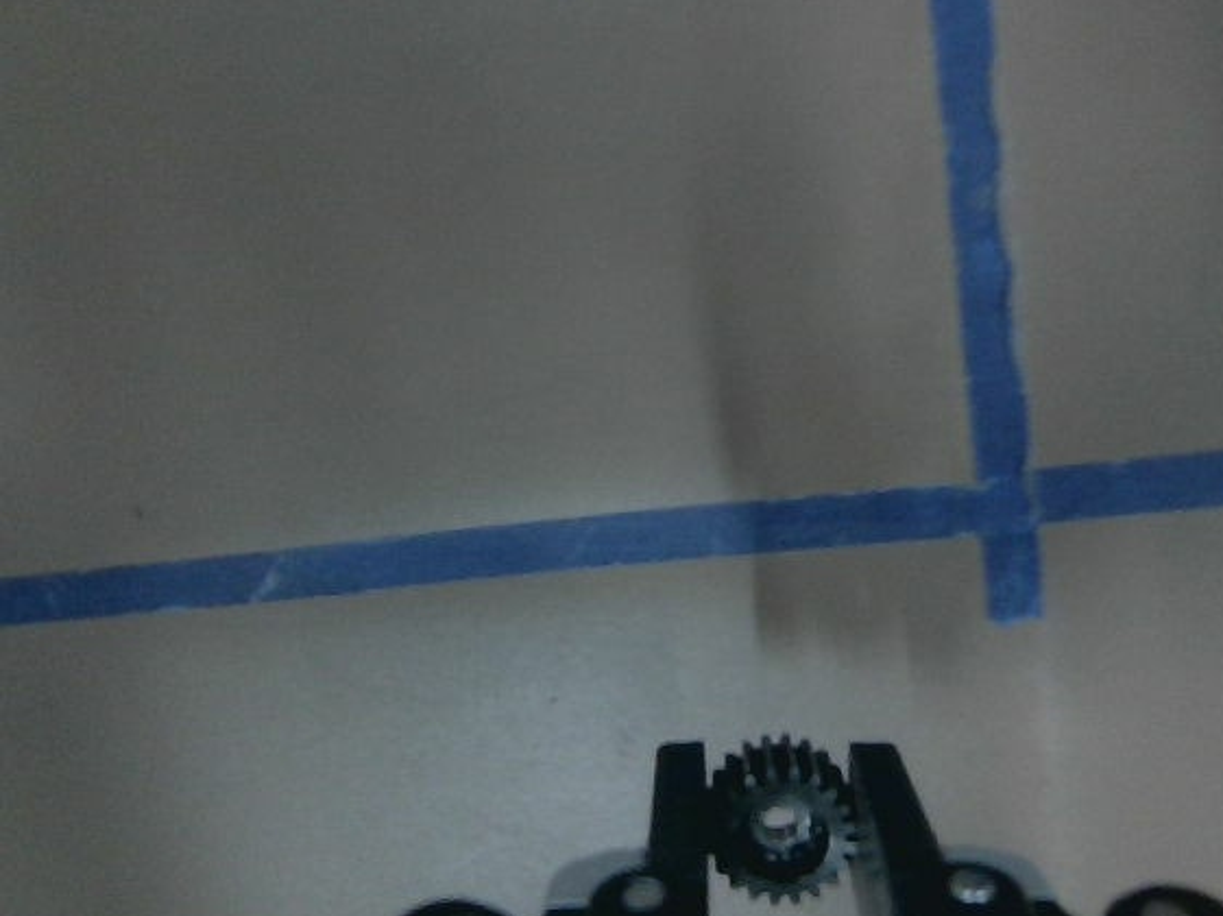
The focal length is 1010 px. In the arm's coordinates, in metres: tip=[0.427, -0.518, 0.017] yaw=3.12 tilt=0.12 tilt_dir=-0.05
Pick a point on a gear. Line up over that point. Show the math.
Gear: pixel (783, 818)
Going straight down, the gripper lands at: (776, 807)
Gap right in the picture ~ 0.001 m
Gap up in the picture ~ -0.006 m
Picture right, in the arm's axes = (cos(yaw), sin(yaw)) = (cos(3.12), sin(3.12)) = (-1.000, 0.022)
Picture up, in the arm's axes = (-sin(yaw), cos(yaw)) = (-0.022, -1.000)
Move = gap right * picture right + gap up * picture up = 0.001 * (-1.000, 0.022) + (-0.006) * (-0.022, -1.000) = (-0.001, 0.006) m
Goal = tip + move = (0.427, -0.518) + (-0.001, 0.006) = (0.426, -0.512) m
Length of the move = sqrt((-0.001)**2 + 0.006**2) = 0.006 m
Lined up to begin with (within 0.02 m)? 0.006 < 0.02, so yes
